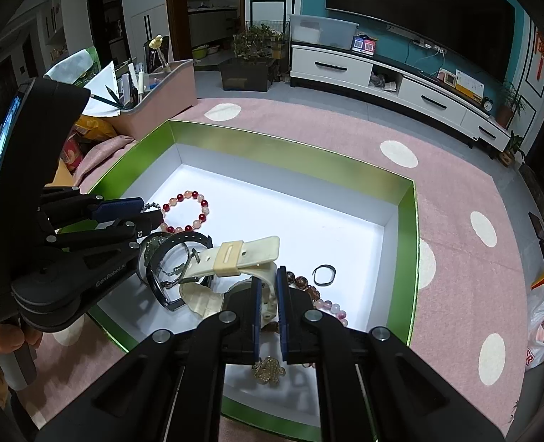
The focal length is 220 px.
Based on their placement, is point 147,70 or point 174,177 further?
point 147,70

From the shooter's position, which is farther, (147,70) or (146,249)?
(147,70)

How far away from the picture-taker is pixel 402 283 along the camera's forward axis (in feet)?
0.429

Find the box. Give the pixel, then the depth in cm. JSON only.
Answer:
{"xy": [406, 243], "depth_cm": 14.8}

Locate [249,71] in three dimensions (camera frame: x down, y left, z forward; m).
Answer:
(-1.106, 0.165, 1.345)

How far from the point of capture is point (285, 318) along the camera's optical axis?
0.079 m

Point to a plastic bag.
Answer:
(541, 325)

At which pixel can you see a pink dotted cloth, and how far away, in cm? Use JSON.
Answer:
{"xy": [452, 186], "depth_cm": 27.3}

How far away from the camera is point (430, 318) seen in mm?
161

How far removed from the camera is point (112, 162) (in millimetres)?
294

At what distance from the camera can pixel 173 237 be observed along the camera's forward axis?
18.5 centimetres

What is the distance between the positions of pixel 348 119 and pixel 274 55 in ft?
5.167

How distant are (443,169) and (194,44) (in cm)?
310.8

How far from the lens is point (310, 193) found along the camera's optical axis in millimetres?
230

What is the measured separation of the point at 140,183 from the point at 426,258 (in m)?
0.336

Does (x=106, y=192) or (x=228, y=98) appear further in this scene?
(x=228, y=98)

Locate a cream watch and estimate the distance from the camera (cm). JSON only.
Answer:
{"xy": [238, 257], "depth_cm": 11.1}

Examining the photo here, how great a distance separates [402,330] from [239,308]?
96mm

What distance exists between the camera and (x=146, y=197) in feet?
0.771

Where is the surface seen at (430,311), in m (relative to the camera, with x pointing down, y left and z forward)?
(0.092, -0.160, 0.165)

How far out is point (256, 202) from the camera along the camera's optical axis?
239mm

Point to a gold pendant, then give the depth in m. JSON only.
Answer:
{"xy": [269, 371], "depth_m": 0.133}
